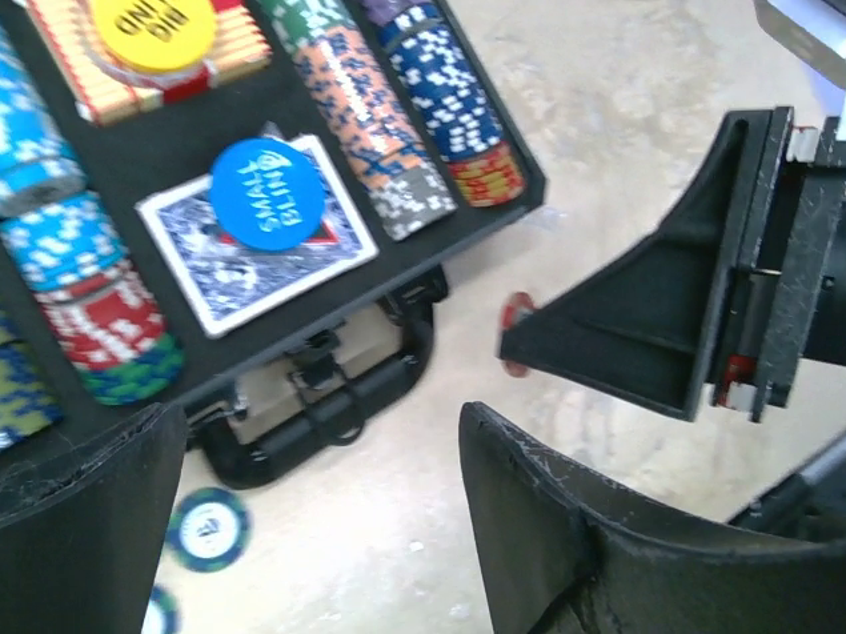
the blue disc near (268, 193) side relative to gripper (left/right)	left
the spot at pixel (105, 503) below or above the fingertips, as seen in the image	below
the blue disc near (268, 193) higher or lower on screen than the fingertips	higher
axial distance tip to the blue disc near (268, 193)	0.12 metres
